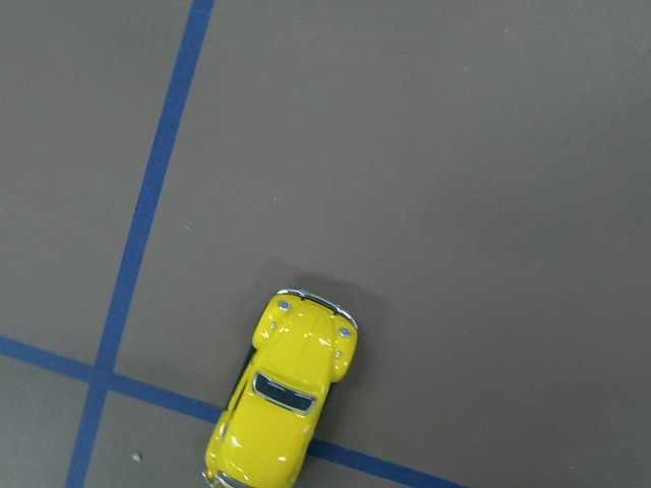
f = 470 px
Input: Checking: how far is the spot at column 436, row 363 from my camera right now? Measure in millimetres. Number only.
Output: 245
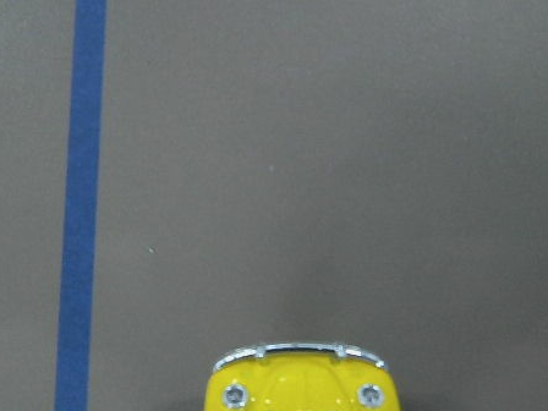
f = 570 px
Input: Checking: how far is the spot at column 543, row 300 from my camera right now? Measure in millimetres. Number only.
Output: 189
